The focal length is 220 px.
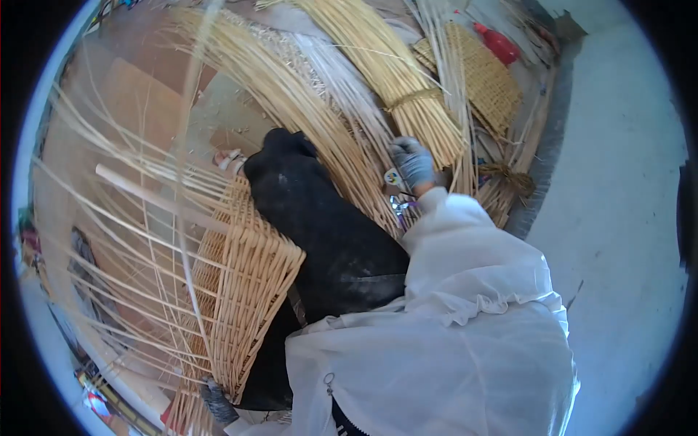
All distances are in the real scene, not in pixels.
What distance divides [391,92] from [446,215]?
469mm

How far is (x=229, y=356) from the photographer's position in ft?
1.028

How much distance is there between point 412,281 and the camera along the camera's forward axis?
1.218 feet

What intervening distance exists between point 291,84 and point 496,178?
2.896 ft

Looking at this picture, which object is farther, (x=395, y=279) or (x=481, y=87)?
(x=481, y=87)

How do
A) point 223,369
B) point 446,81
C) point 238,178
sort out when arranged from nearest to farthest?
point 223,369, point 238,178, point 446,81

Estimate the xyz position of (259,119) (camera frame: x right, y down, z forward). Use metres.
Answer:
(-0.347, -0.351, 0.705)

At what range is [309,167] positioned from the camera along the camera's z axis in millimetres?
336

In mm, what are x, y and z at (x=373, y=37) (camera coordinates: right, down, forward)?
(65, -602, 570)

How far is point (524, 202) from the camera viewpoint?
73.1 cm

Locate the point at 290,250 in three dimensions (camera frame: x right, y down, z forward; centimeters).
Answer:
(-9.1, 4.9, 30.3)

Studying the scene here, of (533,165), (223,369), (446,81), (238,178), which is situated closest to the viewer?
(223,369)

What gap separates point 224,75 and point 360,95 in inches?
22.79

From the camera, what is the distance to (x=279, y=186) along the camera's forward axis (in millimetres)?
309

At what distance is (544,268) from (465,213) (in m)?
0.171

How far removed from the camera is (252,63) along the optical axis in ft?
2.155

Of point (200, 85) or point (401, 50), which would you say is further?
point (200, 85)

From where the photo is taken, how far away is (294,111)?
68.1 centimetres

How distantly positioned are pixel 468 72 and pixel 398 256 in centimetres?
83.5

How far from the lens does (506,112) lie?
724 millimetres

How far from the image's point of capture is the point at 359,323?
0.352 meters

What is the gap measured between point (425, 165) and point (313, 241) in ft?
0.808

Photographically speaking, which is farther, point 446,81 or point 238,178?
point 446,81
